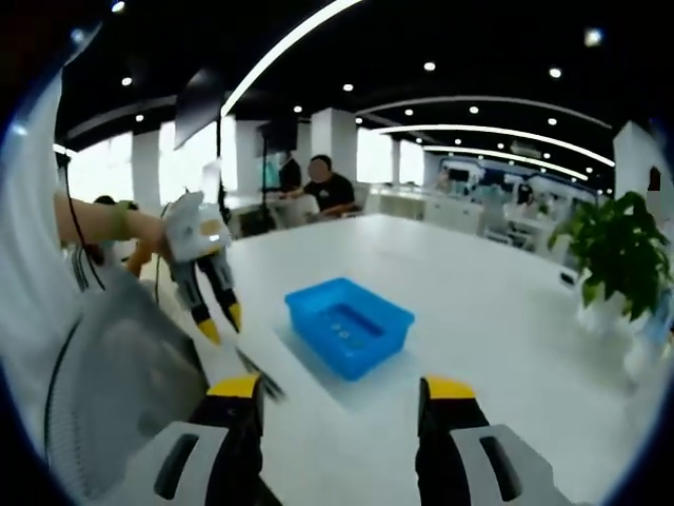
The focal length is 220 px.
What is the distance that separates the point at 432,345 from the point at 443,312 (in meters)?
0.10

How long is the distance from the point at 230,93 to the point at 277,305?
141.14 inches

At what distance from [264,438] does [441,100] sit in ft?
13.80

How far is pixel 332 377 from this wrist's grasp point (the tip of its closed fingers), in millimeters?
158

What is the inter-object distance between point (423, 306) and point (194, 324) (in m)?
0.44

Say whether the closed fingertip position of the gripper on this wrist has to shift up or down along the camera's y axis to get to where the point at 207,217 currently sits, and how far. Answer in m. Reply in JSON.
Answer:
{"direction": "up", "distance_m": 0.119}

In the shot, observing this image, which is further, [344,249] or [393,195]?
[393,195]

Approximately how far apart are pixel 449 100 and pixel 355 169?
2.22 m

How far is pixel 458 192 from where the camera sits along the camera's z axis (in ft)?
14.44

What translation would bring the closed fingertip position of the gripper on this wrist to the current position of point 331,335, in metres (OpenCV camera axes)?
(-0.014, 0.019, 0.139)

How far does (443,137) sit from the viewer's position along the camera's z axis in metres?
4.63

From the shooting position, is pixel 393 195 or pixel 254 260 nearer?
pixel 254 260

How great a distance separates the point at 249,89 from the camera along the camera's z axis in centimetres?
243.3

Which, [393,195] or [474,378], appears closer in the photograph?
[474,378]

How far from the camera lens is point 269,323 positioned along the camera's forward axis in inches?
14.44

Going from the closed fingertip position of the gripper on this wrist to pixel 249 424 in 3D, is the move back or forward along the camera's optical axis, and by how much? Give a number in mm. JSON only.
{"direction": "back", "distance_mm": 63}

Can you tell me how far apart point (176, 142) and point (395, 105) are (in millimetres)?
3735

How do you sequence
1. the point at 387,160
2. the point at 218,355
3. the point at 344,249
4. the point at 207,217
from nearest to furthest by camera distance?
1. the point at 207,217
2. the point at 218,355
3. the point at 344,249
4. the point at 387,160

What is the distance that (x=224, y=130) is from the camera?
10.205 ft

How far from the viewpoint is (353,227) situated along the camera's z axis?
3.355 feet

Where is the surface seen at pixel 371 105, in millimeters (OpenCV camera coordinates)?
(581, -3018, 3290)

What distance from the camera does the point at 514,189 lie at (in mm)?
3532

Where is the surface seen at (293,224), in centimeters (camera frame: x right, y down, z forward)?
(-52.0, -50.7, 242.8)

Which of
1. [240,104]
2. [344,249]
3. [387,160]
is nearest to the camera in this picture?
[344,249]

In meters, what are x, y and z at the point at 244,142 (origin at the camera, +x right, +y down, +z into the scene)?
(-1.791, -2.388, 3.450)

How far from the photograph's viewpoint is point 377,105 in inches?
128.18

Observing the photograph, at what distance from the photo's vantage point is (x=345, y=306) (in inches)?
16.06
